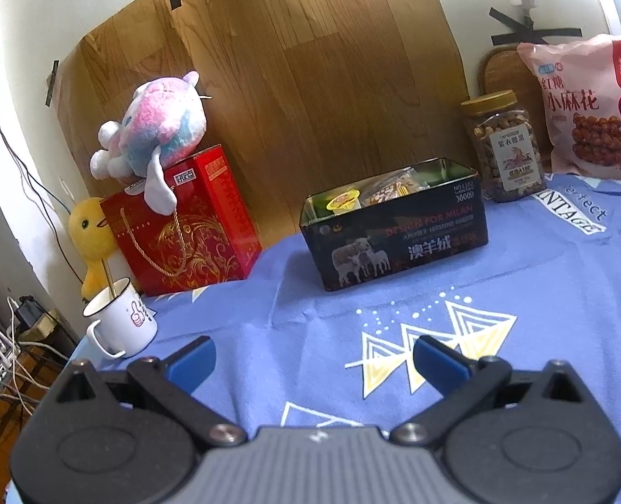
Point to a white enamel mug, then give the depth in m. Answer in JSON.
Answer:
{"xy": [122, 320], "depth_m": 0.352}

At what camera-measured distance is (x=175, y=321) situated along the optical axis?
0.409m

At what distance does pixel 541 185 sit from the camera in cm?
36.5

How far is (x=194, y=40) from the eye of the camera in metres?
0.404

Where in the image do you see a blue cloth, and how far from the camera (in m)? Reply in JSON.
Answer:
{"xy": [310, 304], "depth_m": 0.335}

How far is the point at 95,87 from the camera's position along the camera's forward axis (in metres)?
0.433

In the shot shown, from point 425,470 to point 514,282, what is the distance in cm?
26.3

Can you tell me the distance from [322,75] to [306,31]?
0.249ft

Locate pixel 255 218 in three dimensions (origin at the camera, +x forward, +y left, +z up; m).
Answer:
(0.546, 0.096, 0.060)

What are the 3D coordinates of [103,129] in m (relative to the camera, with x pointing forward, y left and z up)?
(0.416, 0.348, 0.209)

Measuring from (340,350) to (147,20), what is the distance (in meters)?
0.589

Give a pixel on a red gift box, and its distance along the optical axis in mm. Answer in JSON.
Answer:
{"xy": [183, 228], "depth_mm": 431}

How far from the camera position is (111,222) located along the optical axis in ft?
1.437

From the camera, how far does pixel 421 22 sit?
0.362 m

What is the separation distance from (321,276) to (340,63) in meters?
0.319

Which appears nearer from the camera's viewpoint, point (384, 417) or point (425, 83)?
point (384, 417)

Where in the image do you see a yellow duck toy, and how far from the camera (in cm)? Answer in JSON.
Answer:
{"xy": [88, 232], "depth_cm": 43.8}

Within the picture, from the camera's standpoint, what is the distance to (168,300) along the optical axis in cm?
45.0

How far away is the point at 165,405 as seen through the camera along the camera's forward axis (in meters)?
0.066

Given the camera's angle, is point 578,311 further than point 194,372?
Yes

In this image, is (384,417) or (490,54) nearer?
(384,417)
